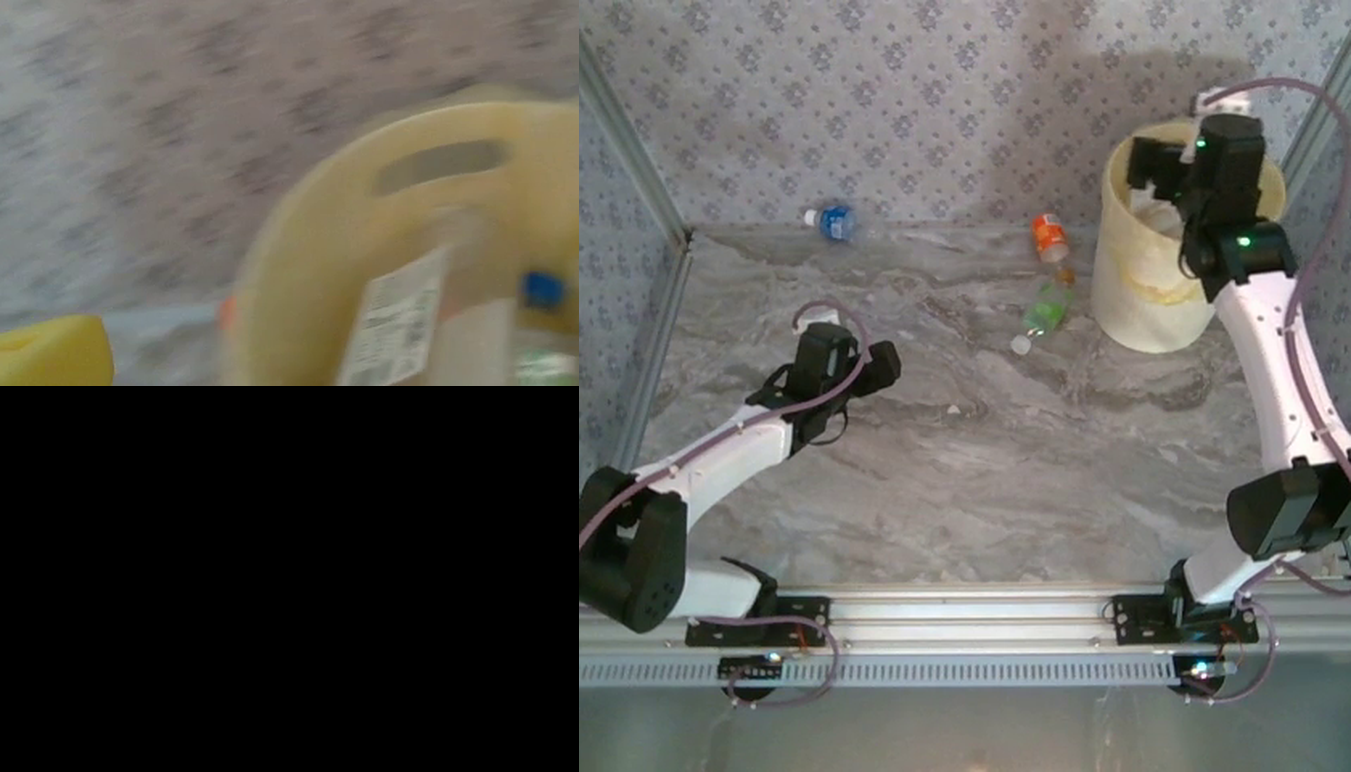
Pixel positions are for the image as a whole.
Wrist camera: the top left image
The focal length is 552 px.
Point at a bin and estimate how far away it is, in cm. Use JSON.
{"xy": [331, 213], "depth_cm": 30.7}
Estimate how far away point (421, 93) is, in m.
0.44
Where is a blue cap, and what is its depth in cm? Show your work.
Pixel: (540, 285)
Edge pixels: (520, 287), (565, 294)
Size in pixels = √((565 − 520)² + (294 − 287)²) = 46 px
True size ≈ 3.1 cm
Depth = focal length × true size / size in pixels = 552 × 3.1 / 46 = 37.2 cm
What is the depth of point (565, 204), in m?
0.35
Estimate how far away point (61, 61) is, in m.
0.39
